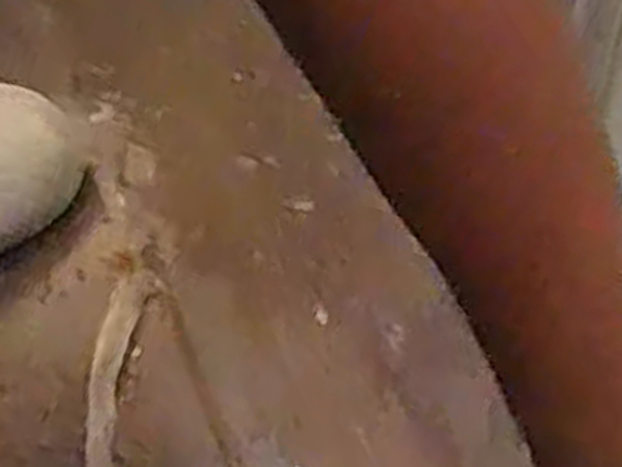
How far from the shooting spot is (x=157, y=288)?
21.48 inches

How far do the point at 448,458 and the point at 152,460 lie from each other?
0.131 meters

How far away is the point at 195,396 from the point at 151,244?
0.083m

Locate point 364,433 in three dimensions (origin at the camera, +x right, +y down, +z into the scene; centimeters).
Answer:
(2.4, 9.0, 50.3)

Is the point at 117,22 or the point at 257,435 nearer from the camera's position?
the point at 257,435

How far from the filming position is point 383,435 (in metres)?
0.502

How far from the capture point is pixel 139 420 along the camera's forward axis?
1.683 feet

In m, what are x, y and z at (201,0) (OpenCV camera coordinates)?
(-0.057, -0.122, 0.591)

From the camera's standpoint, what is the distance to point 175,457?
0.503m

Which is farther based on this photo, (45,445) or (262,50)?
(262,50)

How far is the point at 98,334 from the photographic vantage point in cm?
53.4

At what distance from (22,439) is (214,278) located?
0.381 feet

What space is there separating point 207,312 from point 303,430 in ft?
0.253

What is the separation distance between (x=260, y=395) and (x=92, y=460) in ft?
0.263

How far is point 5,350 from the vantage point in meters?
0.529

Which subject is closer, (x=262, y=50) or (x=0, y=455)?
(x=0, y=455)

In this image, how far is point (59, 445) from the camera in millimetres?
508

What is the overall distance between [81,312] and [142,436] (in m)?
0.070

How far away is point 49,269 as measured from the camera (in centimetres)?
54.7

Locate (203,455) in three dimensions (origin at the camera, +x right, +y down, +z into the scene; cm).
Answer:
(-4.8, 9.9, 50.3)

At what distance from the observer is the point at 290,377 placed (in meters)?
0.522
